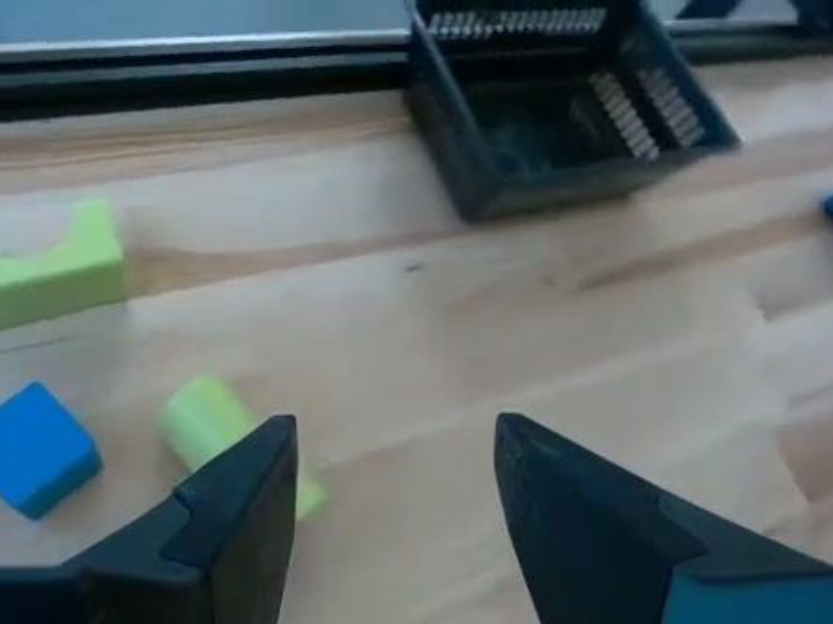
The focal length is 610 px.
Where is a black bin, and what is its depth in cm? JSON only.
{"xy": [558, 94], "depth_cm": 36.3}
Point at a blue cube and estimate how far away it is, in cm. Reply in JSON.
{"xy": [28, 447], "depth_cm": 18.8}
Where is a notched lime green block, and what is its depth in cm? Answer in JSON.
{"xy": [28, 271], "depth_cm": 21.0}
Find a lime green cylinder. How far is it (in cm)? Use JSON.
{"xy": [215, 427], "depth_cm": 20.9}
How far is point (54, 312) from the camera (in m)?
0.230
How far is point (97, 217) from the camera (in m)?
0.225
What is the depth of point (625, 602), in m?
0.066
